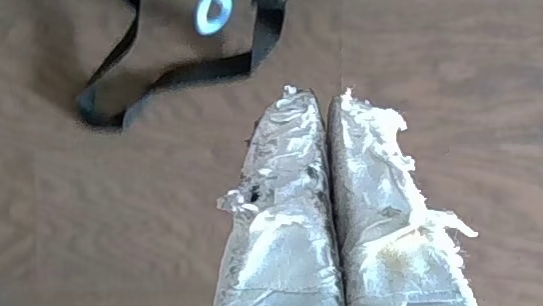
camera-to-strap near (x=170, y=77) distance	615 mm
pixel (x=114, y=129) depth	623 mm
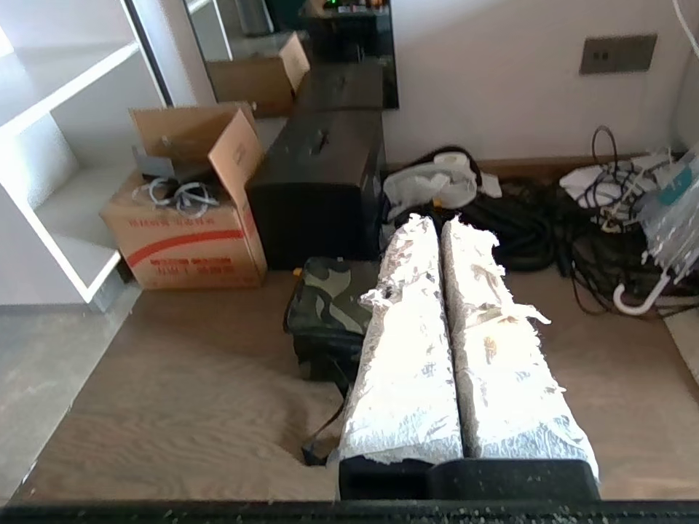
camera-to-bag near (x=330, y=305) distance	849 mm
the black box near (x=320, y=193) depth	1020 mm
